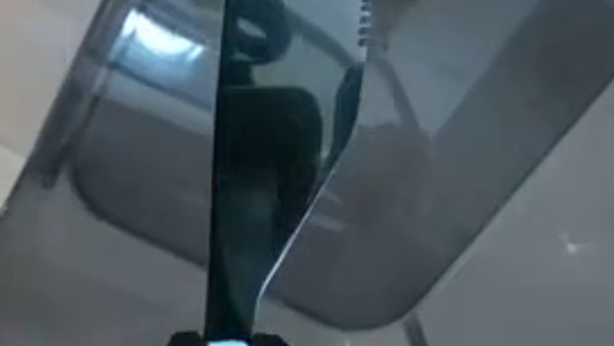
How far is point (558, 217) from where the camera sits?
0.789 ft

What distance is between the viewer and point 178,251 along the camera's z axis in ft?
0.774

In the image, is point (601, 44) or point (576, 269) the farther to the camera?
point (576, 269)

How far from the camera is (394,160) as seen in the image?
228 millimetres

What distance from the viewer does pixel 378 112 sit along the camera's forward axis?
221 millimetres

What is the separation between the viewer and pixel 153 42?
206mm

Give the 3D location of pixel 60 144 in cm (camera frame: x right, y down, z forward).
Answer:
(-7.4, -0.9, 21.6)

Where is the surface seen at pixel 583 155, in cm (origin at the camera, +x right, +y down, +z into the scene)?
(7.7, -0.4, 23.2)

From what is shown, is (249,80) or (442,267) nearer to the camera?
(249,80)

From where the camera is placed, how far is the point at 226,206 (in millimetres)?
101

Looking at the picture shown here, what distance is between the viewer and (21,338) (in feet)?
0.808

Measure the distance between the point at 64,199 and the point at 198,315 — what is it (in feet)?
0.200

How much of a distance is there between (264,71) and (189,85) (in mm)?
118

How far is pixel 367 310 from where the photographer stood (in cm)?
25.2

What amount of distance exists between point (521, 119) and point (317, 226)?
0.065 m

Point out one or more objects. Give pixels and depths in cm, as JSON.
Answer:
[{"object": "grey bin", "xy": [128, 253], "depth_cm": 23.5}]
